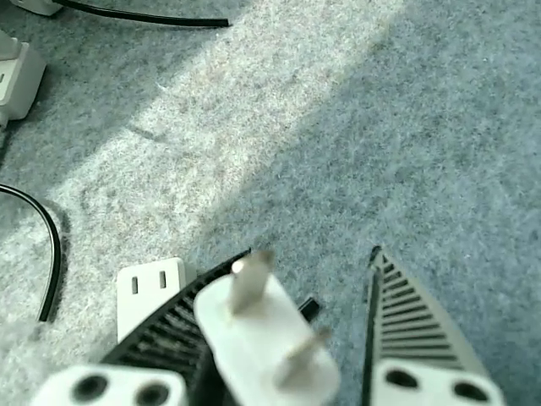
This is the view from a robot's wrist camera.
<question>Is the separation between point [8, 141] and the camera under 0.3m?</question>
<answer>yes</answer>
<question>The white outlet socket located at [151, 292] and point [53, 221]: which one is nearer to the camera?</question>
<answer>The white outlet socket located at [151, 292], it seems.</answer>
<question>Who is nearer to the camera, point [414, 233] or point [532, 74]?</question>
<answer>Point [414, 233] is closer to the camera.</answer>
<question>How far is point [83, 302] from me, looking through this camera?</question>
<answer>0.177m or so.</answer>
<question>Could you work out the distance between point [83, 302] and the white outlet socket located at [151, 292]?</question>
<answer>That's roughly 0.045m.</answer>
